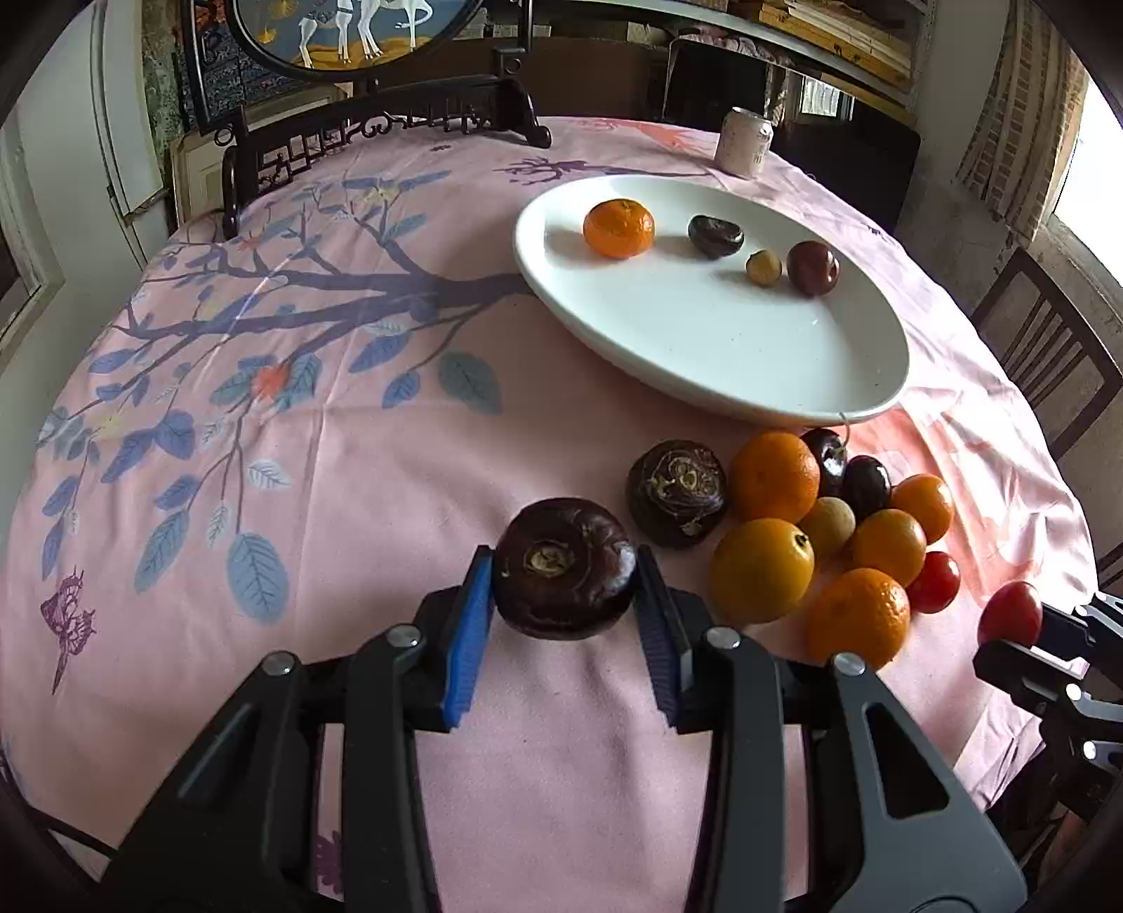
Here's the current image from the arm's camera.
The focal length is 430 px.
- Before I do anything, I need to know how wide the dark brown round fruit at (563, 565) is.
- 0.036 m
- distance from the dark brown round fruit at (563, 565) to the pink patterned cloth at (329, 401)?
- 0.143 m
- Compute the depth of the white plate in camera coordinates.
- 0.225 m
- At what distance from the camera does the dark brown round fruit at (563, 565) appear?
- 0.107 m
